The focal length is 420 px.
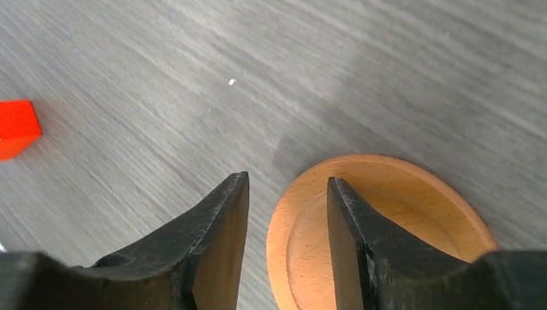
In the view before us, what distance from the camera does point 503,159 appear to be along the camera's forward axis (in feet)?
0.410

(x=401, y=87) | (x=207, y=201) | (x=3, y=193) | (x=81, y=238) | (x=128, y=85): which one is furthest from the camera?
(x=3, y=193)

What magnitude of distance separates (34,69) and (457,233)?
0.857 feet

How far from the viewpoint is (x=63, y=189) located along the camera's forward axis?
271 millimetres

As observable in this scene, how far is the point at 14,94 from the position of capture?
0.286 metres

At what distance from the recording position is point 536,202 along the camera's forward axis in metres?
0.122

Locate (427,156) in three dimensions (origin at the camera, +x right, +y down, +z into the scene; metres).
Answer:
(0.052, 0.001, 0.138)

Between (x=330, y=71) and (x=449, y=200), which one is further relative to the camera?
(x=330, y=71)

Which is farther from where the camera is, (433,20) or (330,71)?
(330,71)

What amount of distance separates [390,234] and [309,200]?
68 mm

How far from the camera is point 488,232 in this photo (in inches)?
5.13

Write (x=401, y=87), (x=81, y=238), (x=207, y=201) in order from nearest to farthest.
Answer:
(x=207, y=201)
(x=401, y=87)
(x=81, y=238)

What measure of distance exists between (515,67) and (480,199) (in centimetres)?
4.2

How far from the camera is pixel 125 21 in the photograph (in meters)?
0.211

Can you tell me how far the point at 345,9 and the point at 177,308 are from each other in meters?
0.117

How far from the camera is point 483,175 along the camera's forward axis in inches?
5.08

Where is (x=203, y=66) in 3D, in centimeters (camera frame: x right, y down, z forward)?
(-3.1, -4.0, 18.7)

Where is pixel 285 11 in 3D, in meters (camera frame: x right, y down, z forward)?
(0.005, -0.055, 0.159)

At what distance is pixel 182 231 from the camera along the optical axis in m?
0.094

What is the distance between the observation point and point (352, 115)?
0.494 ft

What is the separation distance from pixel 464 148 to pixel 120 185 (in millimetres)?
181

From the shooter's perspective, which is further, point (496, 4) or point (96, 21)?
point (96, 21)

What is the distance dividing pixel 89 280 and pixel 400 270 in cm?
4.5
